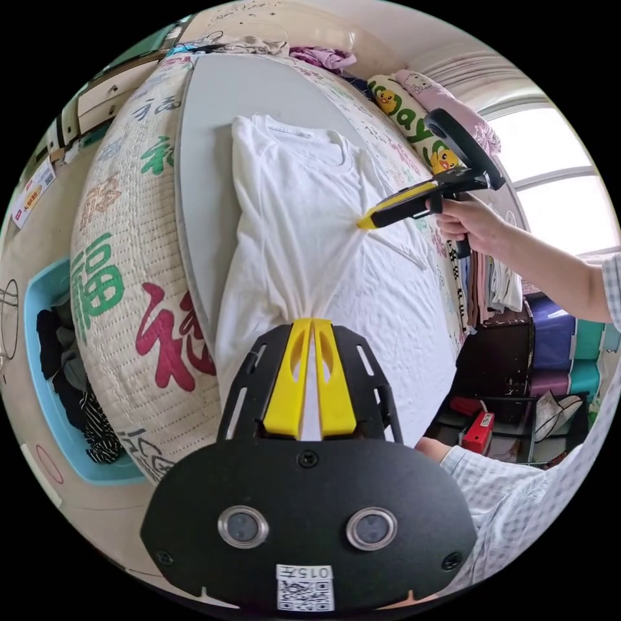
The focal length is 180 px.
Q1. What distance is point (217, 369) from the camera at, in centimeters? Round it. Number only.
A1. 15

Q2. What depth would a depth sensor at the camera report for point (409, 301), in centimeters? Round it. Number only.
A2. 30

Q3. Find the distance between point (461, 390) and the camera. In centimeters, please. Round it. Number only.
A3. 97

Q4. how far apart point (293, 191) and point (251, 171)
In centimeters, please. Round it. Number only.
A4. 6

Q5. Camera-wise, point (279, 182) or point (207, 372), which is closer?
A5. point (207, 372)

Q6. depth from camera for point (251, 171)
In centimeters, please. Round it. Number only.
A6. 16

